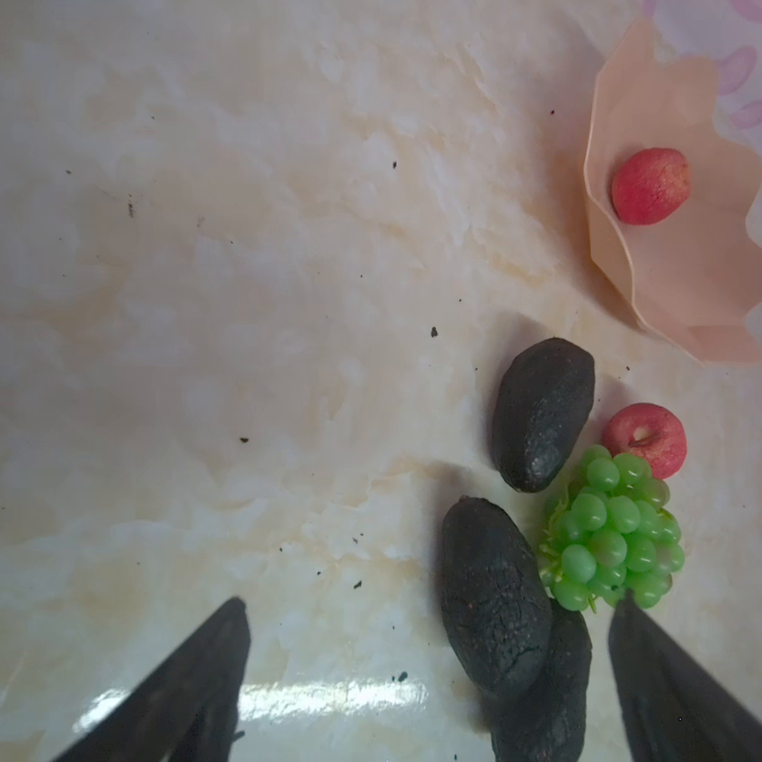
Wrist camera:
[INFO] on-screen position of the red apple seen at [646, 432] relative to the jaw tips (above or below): Above
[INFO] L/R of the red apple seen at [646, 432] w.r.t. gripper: Right
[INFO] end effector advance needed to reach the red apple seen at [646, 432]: 19.1 centimetres
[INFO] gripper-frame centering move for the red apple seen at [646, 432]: Right 15.9 centimetres / down 7.9 centimetres
